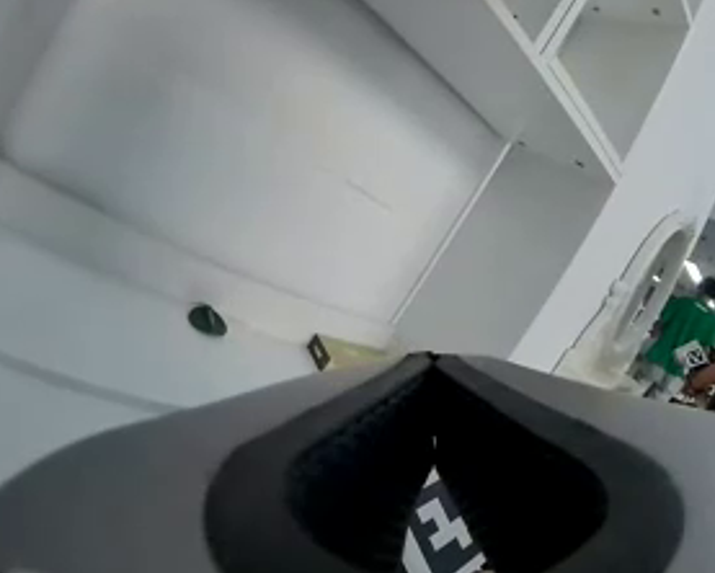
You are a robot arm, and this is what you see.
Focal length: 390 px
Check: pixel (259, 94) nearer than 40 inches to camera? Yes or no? yes
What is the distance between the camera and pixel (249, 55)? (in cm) around 42.7 centimetres
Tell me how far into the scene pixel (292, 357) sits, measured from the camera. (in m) around 0.632 metres
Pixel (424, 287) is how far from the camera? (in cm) around 74.2 centimetres
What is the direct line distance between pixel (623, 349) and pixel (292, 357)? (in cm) around 154.8 centimetres
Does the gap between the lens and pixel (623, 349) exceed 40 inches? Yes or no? yes
